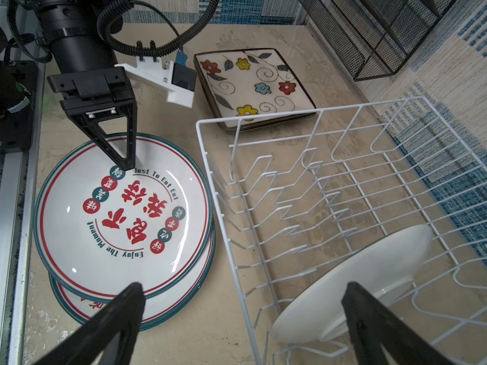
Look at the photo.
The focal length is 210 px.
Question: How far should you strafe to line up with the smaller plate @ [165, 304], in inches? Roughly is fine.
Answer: Left: 4 in.

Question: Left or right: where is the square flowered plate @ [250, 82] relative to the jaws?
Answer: Right.

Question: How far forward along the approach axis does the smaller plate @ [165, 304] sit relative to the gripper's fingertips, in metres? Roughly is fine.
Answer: Approximately 0.10 m.

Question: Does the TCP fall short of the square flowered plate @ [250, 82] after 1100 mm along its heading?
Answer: No.

